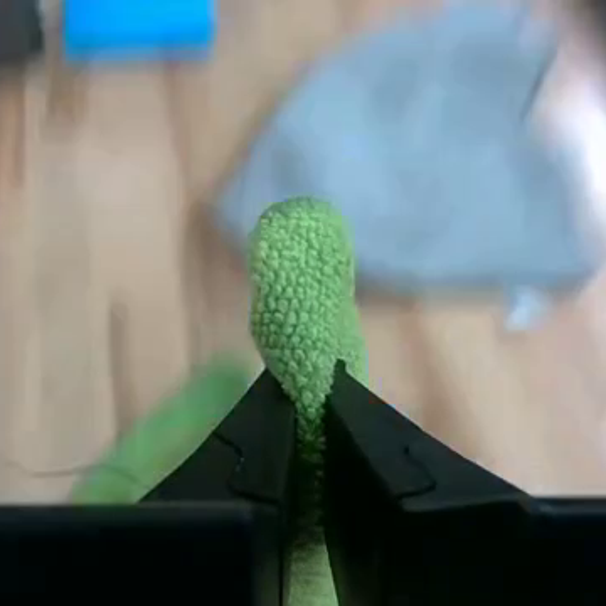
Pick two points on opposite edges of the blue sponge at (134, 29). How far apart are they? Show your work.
True span ≈ 10.5 cm
Edges: (64, 29), (212, 29)
Span in the image = 212 - 64 = 148 px
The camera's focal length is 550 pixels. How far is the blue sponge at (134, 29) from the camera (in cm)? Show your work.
Distance = focal length × true span / span in the image = 550 × 10.5 / 148 = 39.0 cm
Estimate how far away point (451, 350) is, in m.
0.33
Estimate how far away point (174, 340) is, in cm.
31.5
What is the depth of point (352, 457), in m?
0.07
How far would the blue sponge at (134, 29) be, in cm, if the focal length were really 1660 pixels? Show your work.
Distance = focal length × true span / span in the image = 1660 × 10.5 / 148 = 117.8 cm
